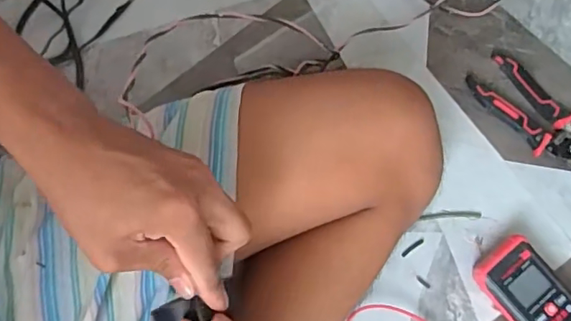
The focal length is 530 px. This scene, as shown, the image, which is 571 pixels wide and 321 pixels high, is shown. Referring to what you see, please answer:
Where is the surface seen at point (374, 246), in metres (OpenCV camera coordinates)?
(0.068, 0.065, 0.400)

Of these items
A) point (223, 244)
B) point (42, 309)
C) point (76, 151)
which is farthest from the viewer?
point (42, 309)

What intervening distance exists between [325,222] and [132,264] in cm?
14.9

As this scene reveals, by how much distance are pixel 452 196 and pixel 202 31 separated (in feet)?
1.019

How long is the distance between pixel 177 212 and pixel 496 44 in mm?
430

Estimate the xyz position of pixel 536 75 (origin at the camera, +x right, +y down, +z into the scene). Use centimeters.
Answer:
(26.5, -9.0, 55.4)

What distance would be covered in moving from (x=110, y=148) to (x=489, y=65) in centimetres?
41.8

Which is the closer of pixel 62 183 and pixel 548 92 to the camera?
pixel 62 183

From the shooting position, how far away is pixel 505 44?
565mm

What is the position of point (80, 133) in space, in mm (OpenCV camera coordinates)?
(-108, -14, 290)

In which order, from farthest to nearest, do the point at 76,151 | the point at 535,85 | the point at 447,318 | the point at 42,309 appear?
the point at 535,85, the point at 447,318, the point at 42,309, the point at 76,151

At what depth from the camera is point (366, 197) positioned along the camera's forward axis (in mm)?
390

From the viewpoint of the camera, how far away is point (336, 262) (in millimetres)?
396

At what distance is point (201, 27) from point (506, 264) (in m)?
0.388

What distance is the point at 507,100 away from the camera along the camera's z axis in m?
0.535

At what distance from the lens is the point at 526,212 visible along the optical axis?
0.510m

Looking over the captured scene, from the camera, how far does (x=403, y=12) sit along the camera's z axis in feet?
1.837

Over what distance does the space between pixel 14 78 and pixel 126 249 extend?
10.7 cm

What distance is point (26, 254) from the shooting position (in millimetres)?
368

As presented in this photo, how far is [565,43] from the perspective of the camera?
0.564 meters

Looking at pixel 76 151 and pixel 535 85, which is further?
pixel 535 85

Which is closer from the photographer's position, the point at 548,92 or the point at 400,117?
the point at 400,117

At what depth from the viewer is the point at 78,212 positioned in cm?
28.7
